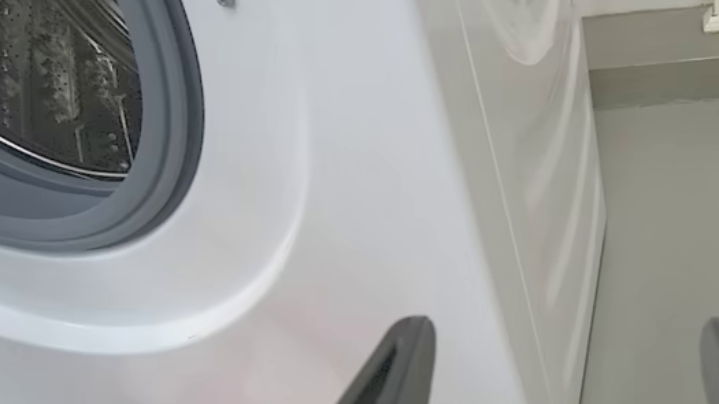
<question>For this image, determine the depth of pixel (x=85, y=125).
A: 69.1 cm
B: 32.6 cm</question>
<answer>A</answer>
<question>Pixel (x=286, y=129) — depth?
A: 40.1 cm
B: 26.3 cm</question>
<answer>A</answer>
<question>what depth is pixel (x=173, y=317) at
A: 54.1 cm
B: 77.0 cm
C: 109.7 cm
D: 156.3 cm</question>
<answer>A</answer>
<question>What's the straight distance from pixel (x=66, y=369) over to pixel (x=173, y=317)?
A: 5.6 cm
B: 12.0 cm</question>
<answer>B</answer>
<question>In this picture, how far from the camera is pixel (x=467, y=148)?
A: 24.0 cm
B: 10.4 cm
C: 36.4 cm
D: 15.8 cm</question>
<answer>C</answer>
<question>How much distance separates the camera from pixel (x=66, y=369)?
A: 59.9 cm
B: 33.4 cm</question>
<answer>A</answer>
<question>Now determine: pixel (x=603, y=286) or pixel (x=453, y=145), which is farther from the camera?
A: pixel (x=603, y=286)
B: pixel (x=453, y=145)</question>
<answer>A</answer>
